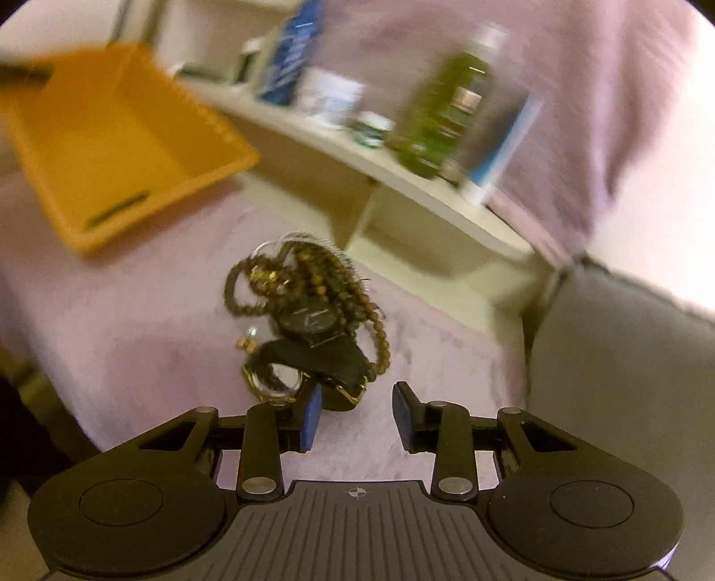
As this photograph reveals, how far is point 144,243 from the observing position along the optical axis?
22.7cm

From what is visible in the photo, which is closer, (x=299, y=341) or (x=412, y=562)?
(x=412, y=562)

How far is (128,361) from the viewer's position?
162 millimetres

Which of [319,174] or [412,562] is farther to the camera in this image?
[319,174]

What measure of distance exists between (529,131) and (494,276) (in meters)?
0.183

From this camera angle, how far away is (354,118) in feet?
1.084

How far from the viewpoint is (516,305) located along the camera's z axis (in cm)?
40.0

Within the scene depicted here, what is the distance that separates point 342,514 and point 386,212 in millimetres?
380

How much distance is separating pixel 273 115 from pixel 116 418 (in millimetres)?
298

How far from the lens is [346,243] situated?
34.2 cm

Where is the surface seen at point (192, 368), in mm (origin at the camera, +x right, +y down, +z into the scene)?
(-100, 36, 181)

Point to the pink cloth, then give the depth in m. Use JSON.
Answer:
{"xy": [134, 340], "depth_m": 0.173}

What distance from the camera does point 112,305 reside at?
18.0 centimetres

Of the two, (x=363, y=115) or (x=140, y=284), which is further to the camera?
(x=363, y=115)

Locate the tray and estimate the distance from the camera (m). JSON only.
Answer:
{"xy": [121, 148], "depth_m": 0.271}

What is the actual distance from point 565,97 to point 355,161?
9.08 inches

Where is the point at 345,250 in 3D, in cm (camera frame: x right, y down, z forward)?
(-1.4, -5.9, 34.4)

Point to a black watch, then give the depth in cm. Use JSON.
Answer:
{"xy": [309, 320], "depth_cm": 21.8}

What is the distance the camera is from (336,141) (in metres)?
0.286

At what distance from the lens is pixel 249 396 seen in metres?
0.186
